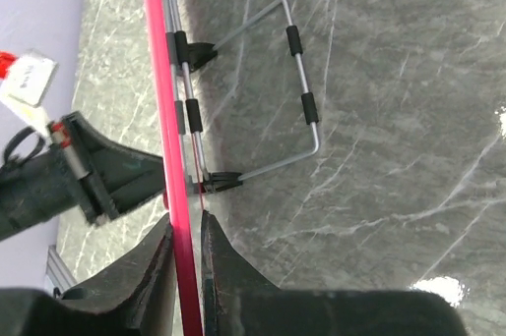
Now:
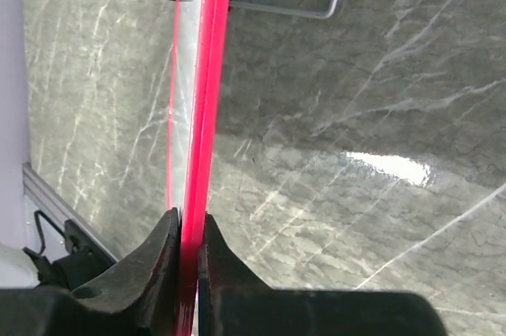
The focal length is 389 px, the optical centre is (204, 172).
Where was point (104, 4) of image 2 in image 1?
[127, 125]
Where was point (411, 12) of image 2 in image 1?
[326, 161]
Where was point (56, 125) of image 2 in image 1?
[81, 215]
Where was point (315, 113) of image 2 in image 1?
[266, 229]
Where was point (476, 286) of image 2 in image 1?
out of view
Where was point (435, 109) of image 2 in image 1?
[345, 235]
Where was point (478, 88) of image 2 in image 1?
[371, 222]
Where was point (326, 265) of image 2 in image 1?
out of view
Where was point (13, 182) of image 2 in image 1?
[38, 261]
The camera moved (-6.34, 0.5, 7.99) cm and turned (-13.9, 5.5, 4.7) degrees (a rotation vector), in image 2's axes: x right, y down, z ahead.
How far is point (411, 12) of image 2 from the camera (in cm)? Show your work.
Same point in image 1: (326, 161)
Lens distortion: small
Corrected for the turn = (326, 161) rotated by (13.9, -5.5, -4.7) degrees = (285, 57)
Disparity in x = 285 − 411 = -126 px
Pixels from centre = 285 − 204 = 81 px
Depth = (focal length × move right − pixels from centre × move ahead) ÷ disparity = (389 × (-6.34) − 81 × 7.99) ÷ (-126) = (-2466.26 − 647.19) ÷ (-126) = -3113.45 ÷ (-126) = 24.7 cm
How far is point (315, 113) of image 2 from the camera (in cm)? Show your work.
Same point in image 1: (266, 229)
Lens distortion: small
Corrected for the turn = (266, 229) rotated by (13.9, -5.5, -4.7) degrees = (228, 130)
Disparity in x = 228 − 315 = -87 px
Pixels from centre = 228 − 204 = 24 px
Depth = (focal length × move right − pixels from centre × move ahead) ÷ disparity = (389 × (-6.34) − 24 × 7.99) ÷ (-87) = (-2466.26 − 191.76) ÷ (-87) = -2658.02 ÷ (-87) = 30.6 cm
